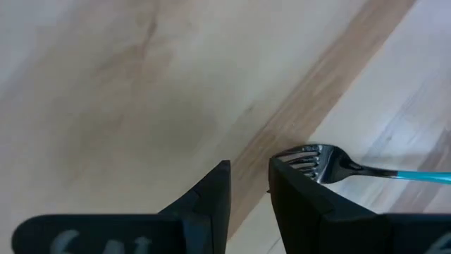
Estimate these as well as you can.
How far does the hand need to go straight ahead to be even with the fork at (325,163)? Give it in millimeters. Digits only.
28

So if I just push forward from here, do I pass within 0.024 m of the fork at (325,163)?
No.

